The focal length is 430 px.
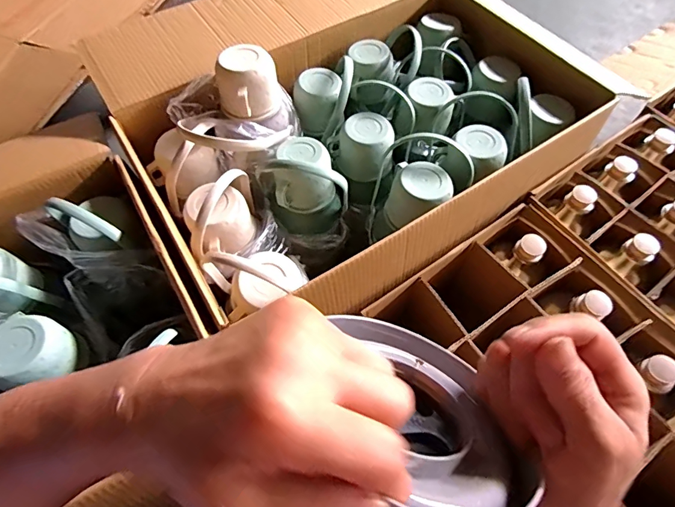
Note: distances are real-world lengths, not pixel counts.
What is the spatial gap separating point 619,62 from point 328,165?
30.25 inches

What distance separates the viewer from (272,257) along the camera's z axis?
23.65 inches

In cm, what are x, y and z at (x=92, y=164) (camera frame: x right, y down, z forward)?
(-37.5, -13.7, 65.3)

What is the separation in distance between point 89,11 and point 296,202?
810 mm

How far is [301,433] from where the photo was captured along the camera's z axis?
131mm

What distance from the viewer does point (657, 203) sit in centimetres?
76.4

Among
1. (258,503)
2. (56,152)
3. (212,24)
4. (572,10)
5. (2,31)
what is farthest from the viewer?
(572,10)

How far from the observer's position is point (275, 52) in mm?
760

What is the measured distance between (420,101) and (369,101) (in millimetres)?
130

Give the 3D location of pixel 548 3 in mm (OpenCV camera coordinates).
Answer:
(762, -899, 1538)

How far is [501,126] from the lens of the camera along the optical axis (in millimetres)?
820

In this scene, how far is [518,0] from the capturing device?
153.7cm

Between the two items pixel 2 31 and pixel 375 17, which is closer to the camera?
pixel 375 17

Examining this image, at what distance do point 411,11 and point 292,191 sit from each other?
0.483m

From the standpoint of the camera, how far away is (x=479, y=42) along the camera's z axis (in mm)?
870

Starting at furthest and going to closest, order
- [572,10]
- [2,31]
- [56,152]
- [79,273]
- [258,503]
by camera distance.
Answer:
[572,10]
[2,31]
[56,152]
[79,273]
[258,503]

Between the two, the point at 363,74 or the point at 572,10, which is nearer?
the point at 363,74

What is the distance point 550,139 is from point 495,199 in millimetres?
120

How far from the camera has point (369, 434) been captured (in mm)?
139

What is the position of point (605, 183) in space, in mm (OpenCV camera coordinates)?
(491, -129, 780)

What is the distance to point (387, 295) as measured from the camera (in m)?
0.638

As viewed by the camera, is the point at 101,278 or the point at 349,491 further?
the point at 101,278

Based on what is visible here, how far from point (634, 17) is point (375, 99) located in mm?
1351
